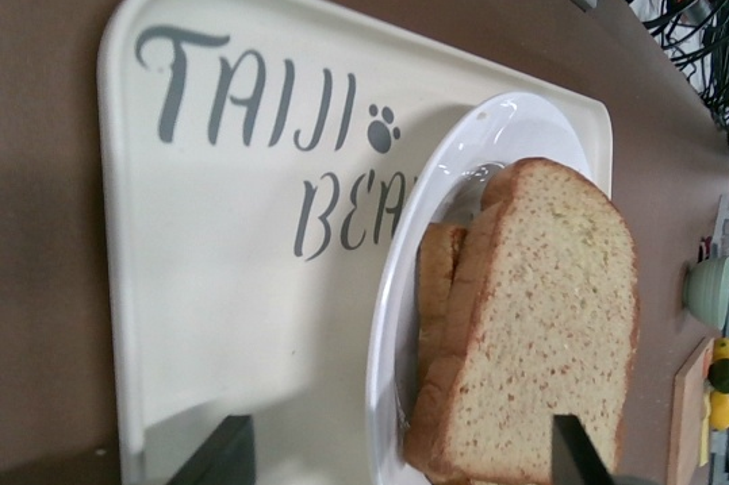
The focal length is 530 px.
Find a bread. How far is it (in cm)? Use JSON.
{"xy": [538, 339], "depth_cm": 22.5}
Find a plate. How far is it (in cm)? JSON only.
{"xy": [515, 126], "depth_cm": 25.0}
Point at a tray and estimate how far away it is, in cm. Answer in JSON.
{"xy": [275, 119], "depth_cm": 17.2}
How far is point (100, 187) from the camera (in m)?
0.133
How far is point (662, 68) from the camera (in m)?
0.628
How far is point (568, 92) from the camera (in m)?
0.336
